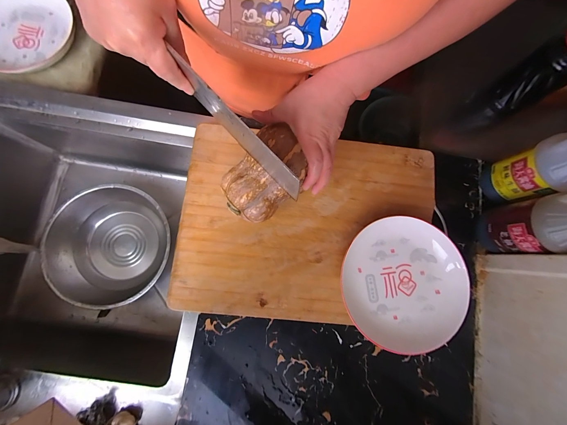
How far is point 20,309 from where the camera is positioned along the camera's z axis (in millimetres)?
604

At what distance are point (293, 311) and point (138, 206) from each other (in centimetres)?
47.6

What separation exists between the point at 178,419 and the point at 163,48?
1.603 ft

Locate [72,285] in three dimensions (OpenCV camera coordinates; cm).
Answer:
(-48.2, 16.6, 57.3)

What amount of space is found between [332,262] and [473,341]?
277 mm

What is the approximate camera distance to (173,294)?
0.39 meters

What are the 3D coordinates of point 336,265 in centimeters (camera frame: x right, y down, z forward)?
(8.8, 8.6, 41.3)

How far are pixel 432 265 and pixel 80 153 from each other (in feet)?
2.76

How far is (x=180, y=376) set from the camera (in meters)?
0.41

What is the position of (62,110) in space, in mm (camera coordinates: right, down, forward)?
(-408, -190, 464)

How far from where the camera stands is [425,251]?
416mm

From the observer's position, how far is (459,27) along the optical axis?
266 mm

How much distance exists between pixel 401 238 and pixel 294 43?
0.33 meters

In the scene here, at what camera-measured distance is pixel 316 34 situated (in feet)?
0.80

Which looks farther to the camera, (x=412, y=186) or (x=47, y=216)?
(x=47, y=216)

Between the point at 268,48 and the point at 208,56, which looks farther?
the point at 208,56

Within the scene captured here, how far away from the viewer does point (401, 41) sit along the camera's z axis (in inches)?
10.36

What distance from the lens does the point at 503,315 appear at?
391mm

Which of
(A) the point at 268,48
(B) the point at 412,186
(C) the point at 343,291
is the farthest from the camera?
(B) the point at 412,186

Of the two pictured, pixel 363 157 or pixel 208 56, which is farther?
pixel 363 157

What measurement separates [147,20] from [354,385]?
0.53 meters

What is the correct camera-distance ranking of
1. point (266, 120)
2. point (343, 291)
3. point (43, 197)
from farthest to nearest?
point (43, 197) > point (343, 291) > point (266, 120)

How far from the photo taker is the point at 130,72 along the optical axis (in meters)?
0.70
